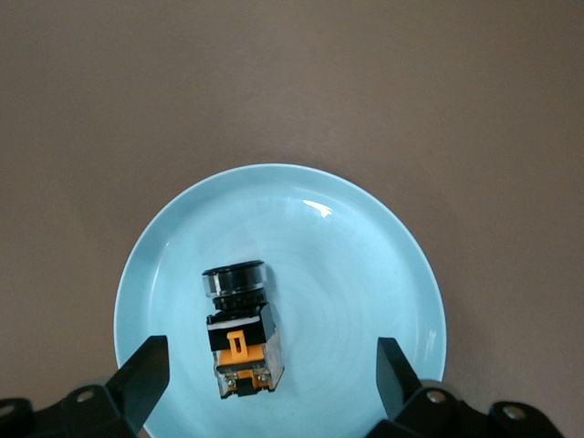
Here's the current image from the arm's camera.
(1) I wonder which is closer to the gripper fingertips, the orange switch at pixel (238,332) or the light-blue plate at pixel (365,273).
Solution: orange switch
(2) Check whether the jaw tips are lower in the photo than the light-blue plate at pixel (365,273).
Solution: yes
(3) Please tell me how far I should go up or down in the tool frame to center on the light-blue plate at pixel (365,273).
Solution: up by 30 mm
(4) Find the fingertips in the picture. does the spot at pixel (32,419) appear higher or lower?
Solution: lower
